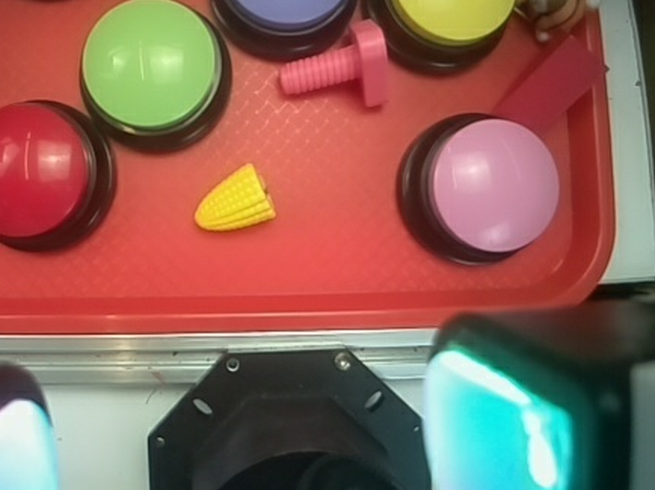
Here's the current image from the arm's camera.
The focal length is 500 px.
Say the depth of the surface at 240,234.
I'd estimate 28.4 centimetres.
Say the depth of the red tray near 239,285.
I'd estimate 28.5 centimetres.
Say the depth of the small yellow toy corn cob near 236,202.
I'd estimate 26.2 centimetres.
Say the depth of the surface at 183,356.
I'd estimate 27.3 centimetres.
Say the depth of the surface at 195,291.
I'd estimate 28.0 centimetres.
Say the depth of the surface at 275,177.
I'd estimate 28.8 centimetres.
